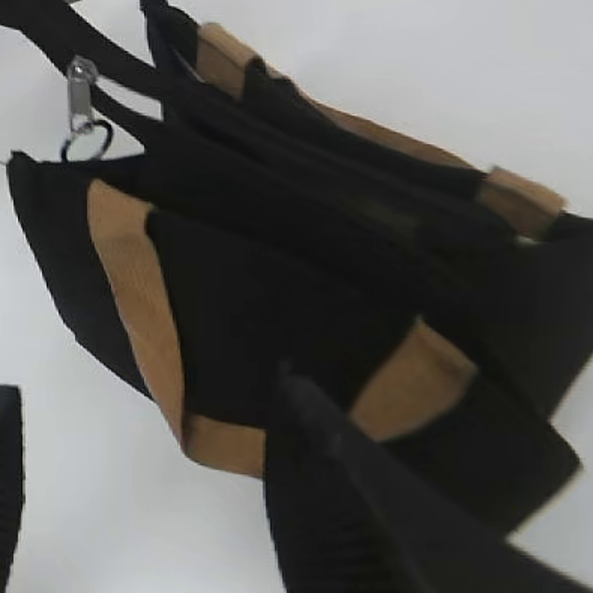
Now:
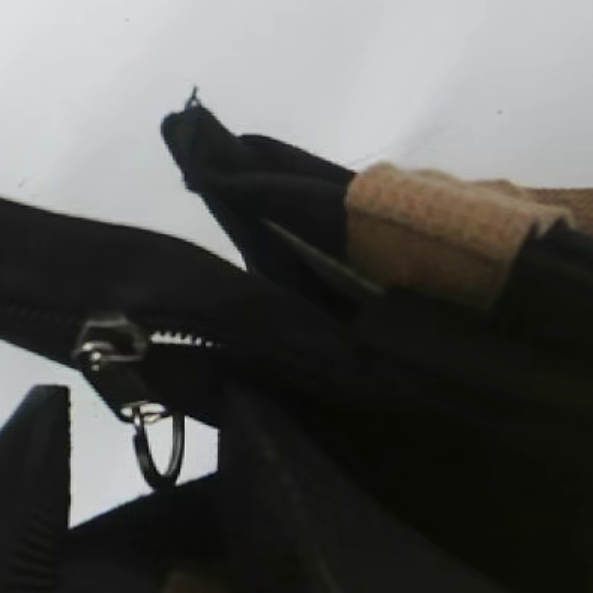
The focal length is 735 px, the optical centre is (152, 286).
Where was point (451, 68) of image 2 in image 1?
[321, 58]
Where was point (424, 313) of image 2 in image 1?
[234, 96]
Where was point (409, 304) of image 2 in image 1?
[230, 91]
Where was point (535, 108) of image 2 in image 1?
[358, 94]
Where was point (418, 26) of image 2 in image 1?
[311, 27]
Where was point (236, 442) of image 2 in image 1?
on the gripper
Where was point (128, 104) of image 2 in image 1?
[119, 20]
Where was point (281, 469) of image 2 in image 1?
on the gripper
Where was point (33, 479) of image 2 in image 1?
on the gripper
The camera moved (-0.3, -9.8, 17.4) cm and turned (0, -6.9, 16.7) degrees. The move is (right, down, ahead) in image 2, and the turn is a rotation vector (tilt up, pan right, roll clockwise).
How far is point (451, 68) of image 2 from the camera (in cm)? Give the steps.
Same point in image 1: (321, 58)
Lens distortion: small
Corrected for the turn = (321, 58) rotated by (0, 6.9, -16.7) degrees = (340, -2)
Shift in x = 340 - 451 = -111 px
Pixels from centre = 340 - 152 = 188 px
Depth = (focal length * move right - pixels from centre * move ahead) / shift = (735 * (-0.3) - 188 * 17.4) / (-111) = (-220.5 - 3271.2) / (-111) = -3491.7 / (-111) = 31.5 cm
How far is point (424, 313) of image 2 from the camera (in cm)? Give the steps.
Same point in image 1: (234, 96)
Lens distortion: small
Corrected for the turn = (234, 96) rotated by (0, 6.9, -16.7) degrees = (264, 64)
Shift in y = 64 - 313 = -249 px
Pixels from centre = 64 - 286 = -222 px
Depth = (focal length * move down - pixels from centre * move ahead) / shift = (735 * (-9.8) - (-222) * 17.4) / (-249) = (-7203 - (-3862.8)) / (-249) = -3340.2 / (-249) = 13.4 cm
